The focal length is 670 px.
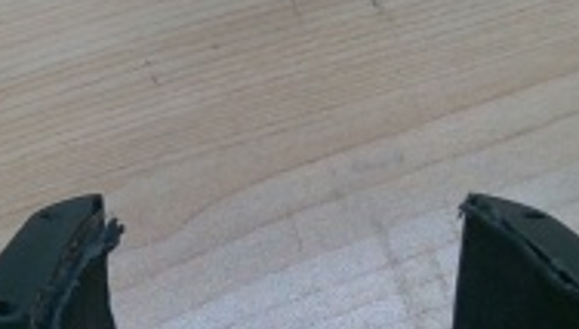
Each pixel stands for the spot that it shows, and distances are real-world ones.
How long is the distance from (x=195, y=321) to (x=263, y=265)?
20 mm

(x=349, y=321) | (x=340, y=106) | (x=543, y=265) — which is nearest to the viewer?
(x=543, y=265)

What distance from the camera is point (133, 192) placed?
0.548ft

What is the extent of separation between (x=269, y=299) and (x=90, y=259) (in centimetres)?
7.3

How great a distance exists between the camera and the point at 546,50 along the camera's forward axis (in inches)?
7.00

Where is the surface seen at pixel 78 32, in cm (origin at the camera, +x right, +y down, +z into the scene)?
(-6.1, -3.8, 18.9)

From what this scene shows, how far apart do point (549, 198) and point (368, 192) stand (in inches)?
1.62

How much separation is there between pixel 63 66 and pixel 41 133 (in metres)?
0.021

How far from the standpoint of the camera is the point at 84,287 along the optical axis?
0.273 ft

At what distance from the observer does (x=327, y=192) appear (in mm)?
164

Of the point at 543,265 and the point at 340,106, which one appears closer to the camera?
the point at 543,265

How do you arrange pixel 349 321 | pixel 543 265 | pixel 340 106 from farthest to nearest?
1. pixel 340 106
2. pixel 349 321
3. pixel 543 265

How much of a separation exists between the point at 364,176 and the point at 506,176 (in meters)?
0.033

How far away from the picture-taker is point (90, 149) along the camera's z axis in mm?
173

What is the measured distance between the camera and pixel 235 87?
0.178 metres

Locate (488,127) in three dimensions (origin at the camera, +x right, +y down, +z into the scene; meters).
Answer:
(0.048, -0.009, 0.169)

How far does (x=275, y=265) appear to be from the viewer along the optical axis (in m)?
0.157

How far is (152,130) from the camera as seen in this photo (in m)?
0.174

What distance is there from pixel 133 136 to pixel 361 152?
5.9cm

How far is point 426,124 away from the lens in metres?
0.171

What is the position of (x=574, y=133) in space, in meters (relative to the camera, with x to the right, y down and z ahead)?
(0.067, -0.007, 0.168)

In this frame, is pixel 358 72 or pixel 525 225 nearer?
pixel 525 225
